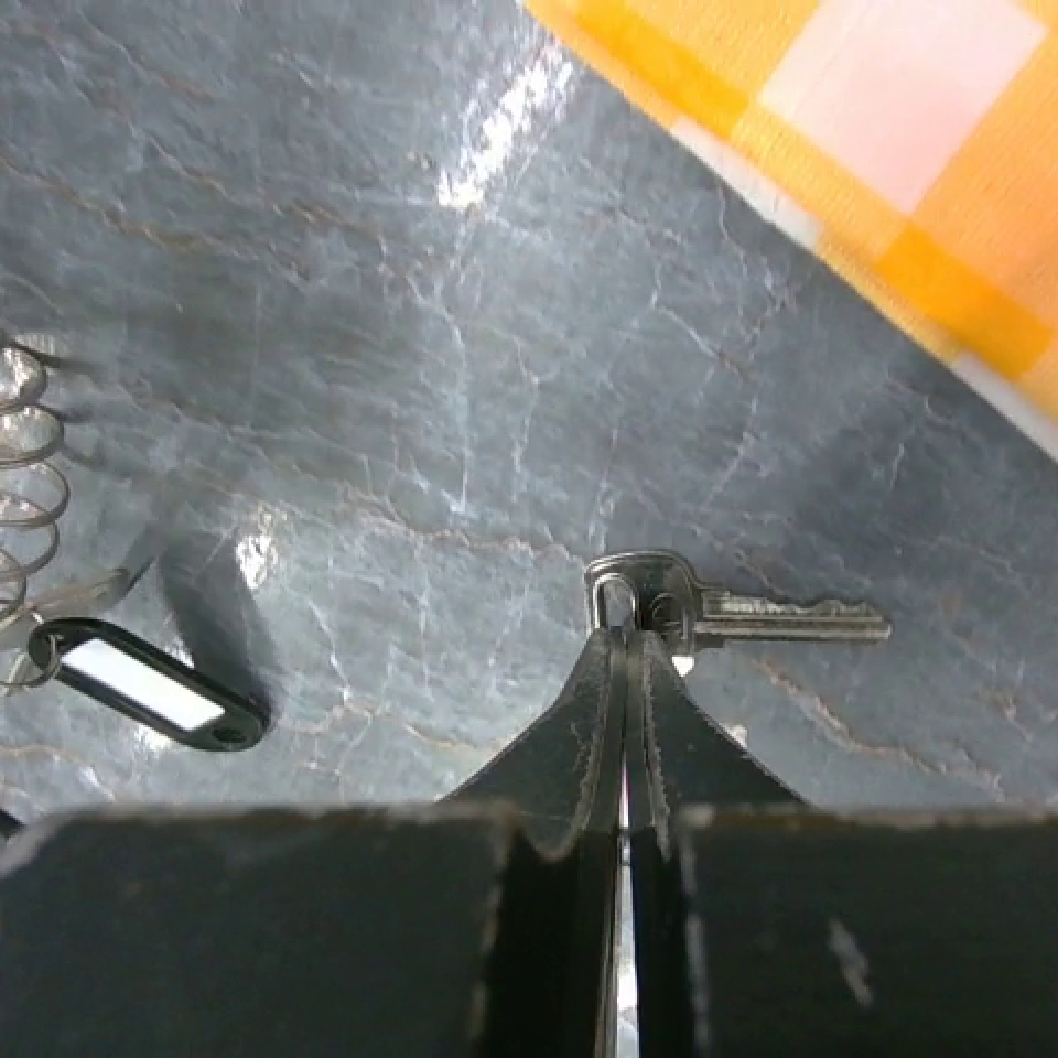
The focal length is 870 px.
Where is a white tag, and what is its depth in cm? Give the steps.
Pixel: (93, 660)
Edge pixels: (74, 648), (210, 720)
Apparent size = √((210 - 74)² + (720 - 648)²) = 154 px
Real size ≈ 2.9 cm
Distance = focal length · real size / apparent size = 870 · 2.9 / 154 = 16.4 cm
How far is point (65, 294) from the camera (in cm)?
15.1
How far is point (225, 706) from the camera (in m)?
0.18
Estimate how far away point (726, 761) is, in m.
0.09
